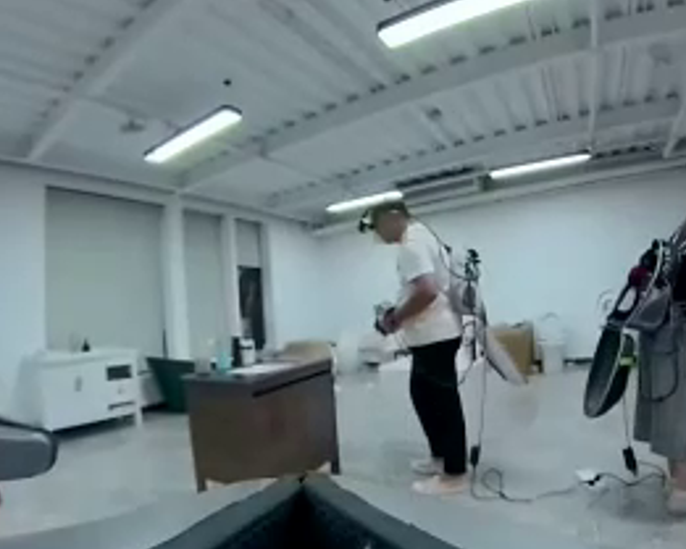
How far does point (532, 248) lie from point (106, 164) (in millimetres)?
5326

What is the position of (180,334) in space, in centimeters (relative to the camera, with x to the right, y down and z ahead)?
(-194.8, 72.7, 445.8)

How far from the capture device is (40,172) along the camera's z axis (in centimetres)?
334.1

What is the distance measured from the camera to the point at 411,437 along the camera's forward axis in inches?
114.82

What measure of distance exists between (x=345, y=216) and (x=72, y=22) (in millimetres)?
4228

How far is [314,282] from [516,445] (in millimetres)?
3908

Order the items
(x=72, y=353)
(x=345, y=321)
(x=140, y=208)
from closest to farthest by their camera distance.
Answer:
(x=72, y=353) → (x=140, y=208) → (x=345, y=321)

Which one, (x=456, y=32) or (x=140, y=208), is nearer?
(x=456, y=32)

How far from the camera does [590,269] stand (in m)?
4.739

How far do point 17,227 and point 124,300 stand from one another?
142.0 centimetres

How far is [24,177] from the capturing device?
3.195m

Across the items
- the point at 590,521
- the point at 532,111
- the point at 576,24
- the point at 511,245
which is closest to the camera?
the point at 590,521

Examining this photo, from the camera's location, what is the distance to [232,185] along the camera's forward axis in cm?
509.3

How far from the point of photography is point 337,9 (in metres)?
2.209

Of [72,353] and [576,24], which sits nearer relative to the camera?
[576,24]

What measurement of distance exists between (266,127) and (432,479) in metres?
3.299

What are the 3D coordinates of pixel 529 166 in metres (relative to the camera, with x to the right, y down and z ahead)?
(2.205, -1.267, 4.415)

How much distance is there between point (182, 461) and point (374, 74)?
10.888 feet

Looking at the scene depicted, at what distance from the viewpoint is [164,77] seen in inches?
102.45

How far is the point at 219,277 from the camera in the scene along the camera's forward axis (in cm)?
530.1

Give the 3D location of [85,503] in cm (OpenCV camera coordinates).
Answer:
(-146.5, 132.7, 180.1)

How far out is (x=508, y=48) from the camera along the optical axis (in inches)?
103.49

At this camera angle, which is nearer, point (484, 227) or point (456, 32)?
point (456, 32)
